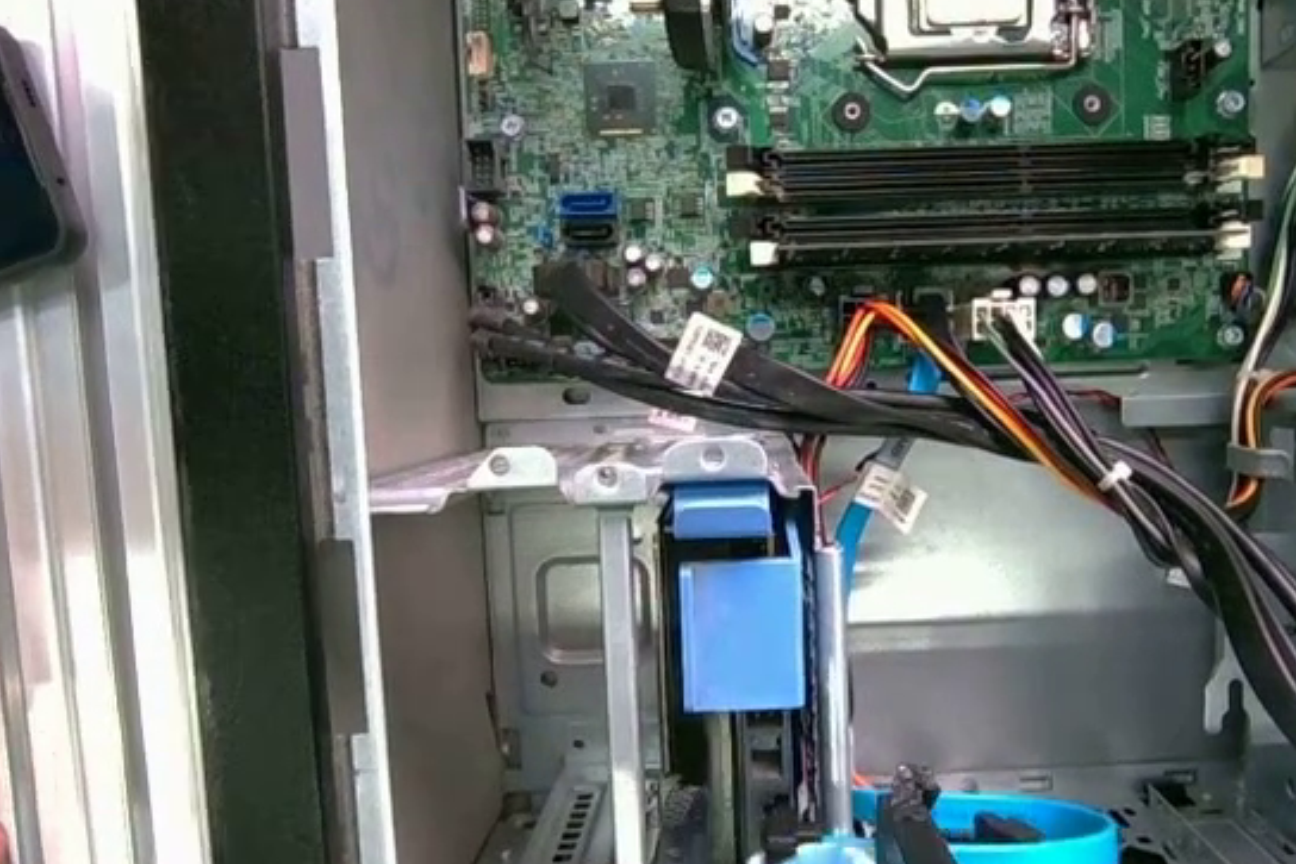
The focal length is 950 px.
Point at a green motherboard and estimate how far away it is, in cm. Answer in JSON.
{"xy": [580, 103], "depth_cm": 29.0}
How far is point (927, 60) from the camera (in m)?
0.287
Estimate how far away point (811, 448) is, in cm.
25.0
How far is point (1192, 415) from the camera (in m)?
0.304
